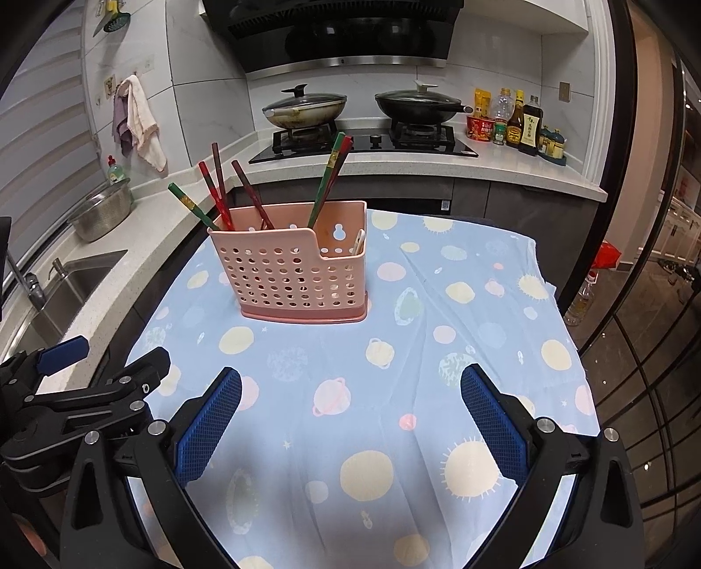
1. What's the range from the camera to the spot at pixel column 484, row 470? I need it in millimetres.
206 millimetres
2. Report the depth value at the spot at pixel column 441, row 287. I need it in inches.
15.6 inches
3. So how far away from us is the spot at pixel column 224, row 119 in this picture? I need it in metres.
0.828 metres
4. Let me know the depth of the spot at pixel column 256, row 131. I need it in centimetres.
111.4 centimetres
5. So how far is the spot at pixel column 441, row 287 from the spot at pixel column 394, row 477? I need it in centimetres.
27.6 centimetres
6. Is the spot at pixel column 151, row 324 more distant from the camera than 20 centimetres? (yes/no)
yes
